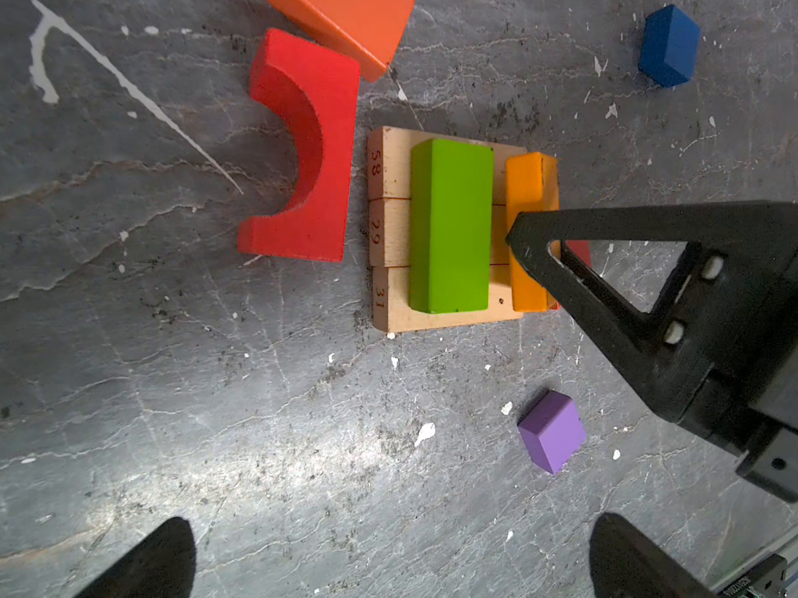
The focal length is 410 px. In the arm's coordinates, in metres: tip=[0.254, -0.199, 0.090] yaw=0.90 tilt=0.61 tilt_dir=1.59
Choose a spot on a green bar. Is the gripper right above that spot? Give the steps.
Green bar: pixel (449, 225)
Going straight down, the gripper lands at: (294, 428)
Error right in the picture ≈ 0.051 m
Error up in the picture ≈ 0.075 m
Picture right, in the arm's axes = (cos(yaw), sin(yaw)) = (cos(0.90), sin(0.90)) = (0.622, 0.783)
Picture up, in the arm's axes = (-sin(yaw), cos(yaw)) = (-0.783, 0.622)
Move = error right · picture right + error up · picture up = 0.051 · (0.622, 0.783) + 0.075 · (-0.783, 0.622) = (-0.027, 0.087) m
New position = tip + move = (0.254, -0.199) + (-0.027, 0.087) = (0.227, -0.112) m
Distance to move = √((-0.027)² + 0.087²) = 0.091 m
Lined up (within 0.02 m)? 0.091 ≥ 0.02, so no
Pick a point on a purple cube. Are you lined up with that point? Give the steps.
Purple cube: pixel (550, 428)
Going straight down, the gripper lands at: (294, 428)
Error right in the picture ≈ 0.132 m
Error up in the picture ≈ -0.019 m
Picture right, in the arm's axes = (cos(yaw), sin(yaw)) = (cos(0.90), sin(0.90)) = (0.622, 0.783)
Picture up, in the arm's axes = (-sin(yaw), cos(yaw)) = (-0.783, 0.622)
Move = error right · picture right + error up · picture up = 0.132 · (0.622, 0.783) + (-0.019) · (-0.783, 0.622) = (0.097, 0.092) m
New position = tip + move = (0.254, -0.199) + (0.097, 0.092) = (0.351, -0.107) m
Distance to move = √(0.097² + 0.092²) = 0.134 m
Lined up (within 0.02 m)? 0.134 ≥ 0.02, so no
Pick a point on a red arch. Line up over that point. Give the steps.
Red arch: pixel (311, 155)
Going straight down, the gripper lands at: (294, 428)
Error right in the picture ≈ 0.001 m
Error up in the picture ≈ 0.095 m
Picture right, in the arm's axes = (cos(yaw), sin(yaw)) = (cos(0.90), sin(0.90)) = (0.622, 0.783)
Picture up, in the arm's axes = (-sin(yaw), cos(yaw)) = (-0.783, 0.622)
Move = error right · picture right + error up · picture up = 0.001 · (0.622, 0.783) + 0.095 · (-0.783, 0.622) = (-0.074, 0.060) m
New position = tip + move = (0.254, -0.199) + (-0.074, 0.060) = (0.180, -0.139) m
Distance to move = √((-0.074)² + 0.060²) = 0.095 m
Lined up to begin with (within 0.02 m)? 0.095 ≥ 0.02, so no
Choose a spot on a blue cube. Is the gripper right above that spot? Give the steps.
Blue cube: pixel (668, 45)
Going straight down, the gripper lands at: (294, 428)
Error right in the picture ≈ 0.207 m
Error up in the picture ≈ 0.176 m
Picture right, in the arm's axes = (cos(yaw), sin(yaw)) = (cos(0.90), sin(0.90)) = (0.622, 0.783)
Picture up, in the arm's axes = (-sin(yaw), cos(yaw)) = (-0.783, 0.622)
Move = error right · picture right + error up · picture up = 0.207 · (0.622, 0.783) + 0.176 · (-0.783, 0.622) = (-0.009, 0.272) m
New position = tip + move = (0.254, -0.199) + (-0.009, 0.272) = (0.245, 0.073) m
Distance to move = √((-0.009)² + 0.272²) = 0.272 m
Lined up (within 0.02 m)? 0.272 ≥ 0.02, so no
